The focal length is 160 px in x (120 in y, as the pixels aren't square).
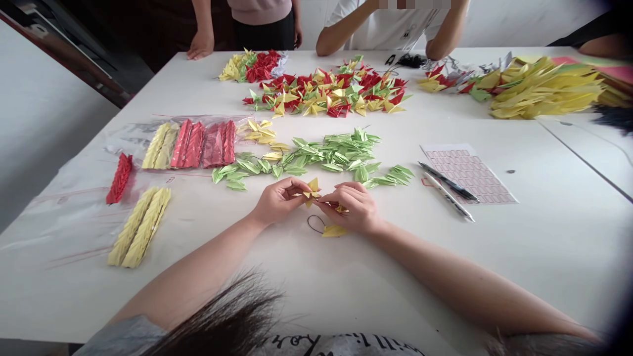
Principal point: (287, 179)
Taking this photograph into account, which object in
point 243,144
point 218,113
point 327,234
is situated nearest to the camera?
point 327,234

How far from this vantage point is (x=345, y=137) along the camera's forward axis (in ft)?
1.182

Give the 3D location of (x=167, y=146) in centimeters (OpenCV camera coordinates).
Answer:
(-28.9, -10.4, 37.6)

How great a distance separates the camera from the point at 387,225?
0.806 ft

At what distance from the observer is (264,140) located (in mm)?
400

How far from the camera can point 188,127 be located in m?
0.393

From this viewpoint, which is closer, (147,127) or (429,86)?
(147,127)

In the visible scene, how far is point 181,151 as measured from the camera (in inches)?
14.26

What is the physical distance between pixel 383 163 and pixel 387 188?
0.078m

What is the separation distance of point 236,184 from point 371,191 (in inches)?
11.54

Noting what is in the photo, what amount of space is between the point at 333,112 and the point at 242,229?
0.466m

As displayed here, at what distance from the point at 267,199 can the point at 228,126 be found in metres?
0.285

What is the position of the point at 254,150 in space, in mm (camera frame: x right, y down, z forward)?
(-77, -89, 372)

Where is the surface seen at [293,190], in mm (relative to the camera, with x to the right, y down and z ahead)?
(13, 29, 290)

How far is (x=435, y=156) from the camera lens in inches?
14.77

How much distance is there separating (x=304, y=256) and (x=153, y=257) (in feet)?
0.883

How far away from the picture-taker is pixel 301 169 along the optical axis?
0.324m

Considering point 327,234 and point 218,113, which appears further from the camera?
point 218,113

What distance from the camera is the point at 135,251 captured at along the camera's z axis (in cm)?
27.4

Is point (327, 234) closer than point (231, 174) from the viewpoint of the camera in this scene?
Yes

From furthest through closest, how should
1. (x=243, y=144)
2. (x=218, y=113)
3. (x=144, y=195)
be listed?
(x=218, y=113)
(x=243, y=144)
(x=144, y=195)

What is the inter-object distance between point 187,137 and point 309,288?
47.4cm

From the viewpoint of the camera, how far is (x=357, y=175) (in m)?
0.335
